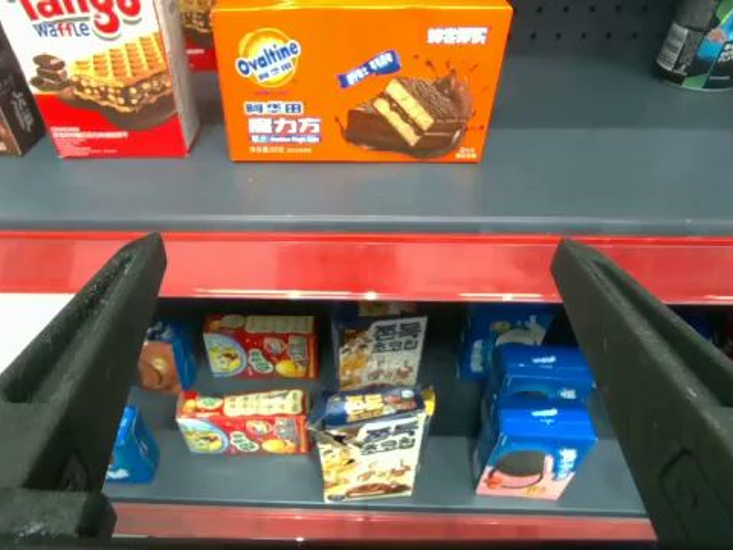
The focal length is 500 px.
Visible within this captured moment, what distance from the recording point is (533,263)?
1.002 feet

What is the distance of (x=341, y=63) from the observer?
303 mm

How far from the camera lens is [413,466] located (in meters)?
0.550

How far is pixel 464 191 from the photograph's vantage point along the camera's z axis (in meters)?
0.330

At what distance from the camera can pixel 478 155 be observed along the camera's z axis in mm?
351

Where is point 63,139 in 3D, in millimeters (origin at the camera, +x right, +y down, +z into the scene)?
(-212, -95, 333)

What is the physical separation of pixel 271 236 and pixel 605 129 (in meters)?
0.279

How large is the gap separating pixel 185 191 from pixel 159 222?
0.032 metres

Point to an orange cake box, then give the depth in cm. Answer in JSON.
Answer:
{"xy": [359, 80], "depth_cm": 31.1}

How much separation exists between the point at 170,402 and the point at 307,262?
443 millimetres

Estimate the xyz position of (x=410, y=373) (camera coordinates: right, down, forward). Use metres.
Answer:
(0.054, 0.123, 0.636)

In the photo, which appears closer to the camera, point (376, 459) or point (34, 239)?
point (34, 239)

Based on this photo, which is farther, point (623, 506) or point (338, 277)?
point (623, 506)

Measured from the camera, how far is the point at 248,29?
0.286 metres

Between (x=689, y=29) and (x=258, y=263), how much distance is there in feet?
1.354

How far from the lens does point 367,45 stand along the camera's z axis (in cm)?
29.7

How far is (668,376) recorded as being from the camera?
9.0 centimetres
